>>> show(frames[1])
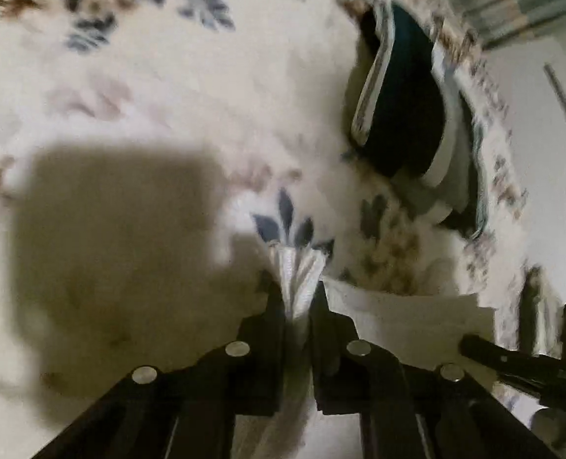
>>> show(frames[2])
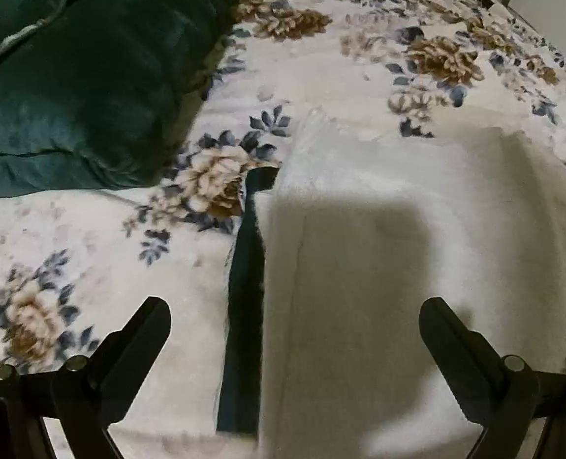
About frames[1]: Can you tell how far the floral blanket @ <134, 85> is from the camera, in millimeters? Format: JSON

{"answer_mm": 137}

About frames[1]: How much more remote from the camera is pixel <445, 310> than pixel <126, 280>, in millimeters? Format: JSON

{"answer_mm": 62}

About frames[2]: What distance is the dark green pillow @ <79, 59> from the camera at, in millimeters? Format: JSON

{"answer_mm": 234}

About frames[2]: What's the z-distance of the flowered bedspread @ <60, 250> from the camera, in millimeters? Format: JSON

{"answer_mm": 286}

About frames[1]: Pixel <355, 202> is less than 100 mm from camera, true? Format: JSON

{"answer": false}

